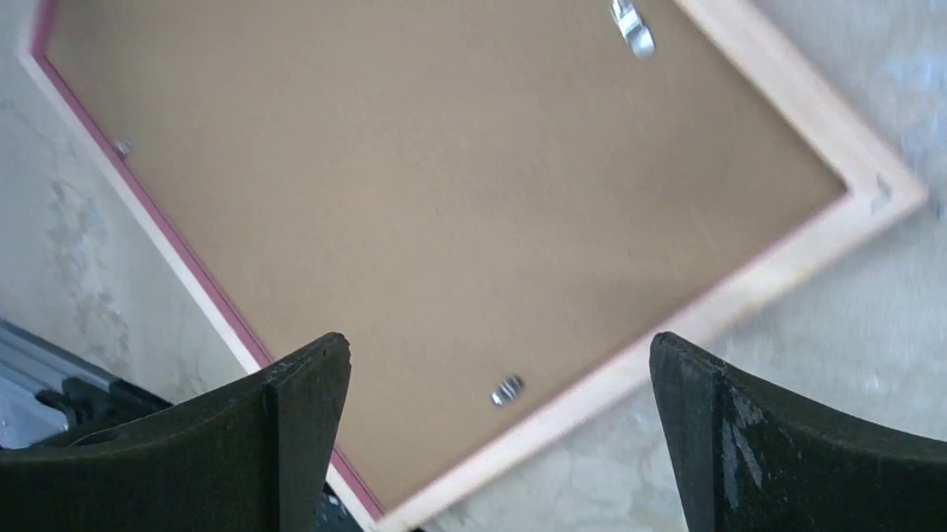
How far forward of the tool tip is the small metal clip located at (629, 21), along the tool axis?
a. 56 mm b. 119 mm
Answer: b.
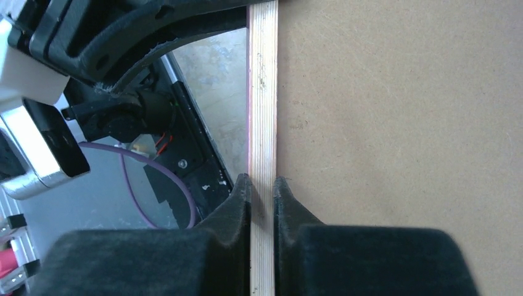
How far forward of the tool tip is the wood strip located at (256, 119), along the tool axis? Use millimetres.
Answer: 19 mm.
